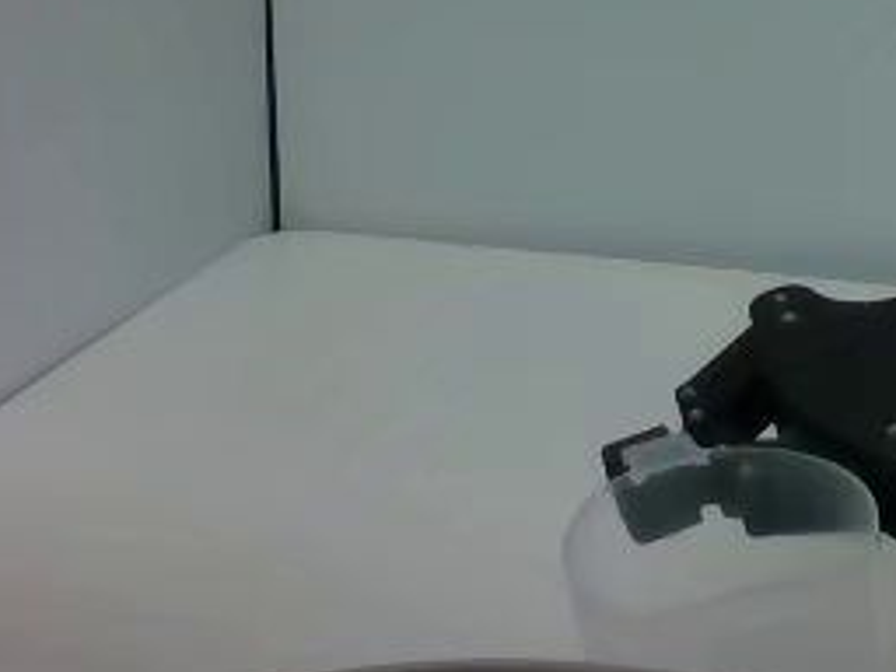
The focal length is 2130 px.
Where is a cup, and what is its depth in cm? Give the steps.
Location: (726, 586)
Endpoints: (571, 526), (871, 592)
Span in the image = sqrt((871 - 571)^2 + (592 - 526)^2) = 307 px
True span ≈ 7.2 cm
Depth = focal length * true span / span in the image = 2130 * 7.2 / 307 = 50.0 cm
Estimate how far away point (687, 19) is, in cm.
90.0
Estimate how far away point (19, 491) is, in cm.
69.6
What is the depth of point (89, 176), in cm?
82.1
